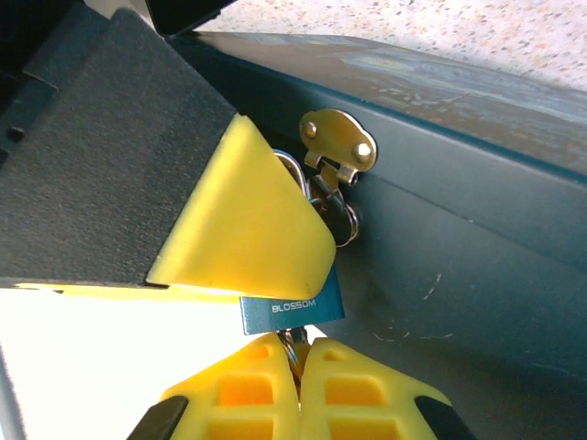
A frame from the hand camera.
depth at the spot at pixel (552, 217) - 6.6 centimeters
depth at the spot at pixel (45, 150) - 6.2 centimeters
depth at the spot at pixel (268, 313) - 8.5 centimeters
depth at the spot at pixel (265, 130) - 10.7 centimeters
depth at the spot at pixel (222, 138) - 6.6 centimeters
depth at the spot at pixel (566, 203) - 6.4 centimeters
camera depth of the spot at pixel (180, 28) - 12.0 centimeters
the spot at pixel (45, 150) ↔ the spot at pixel (552, 217) distance - 9.2 centimeters
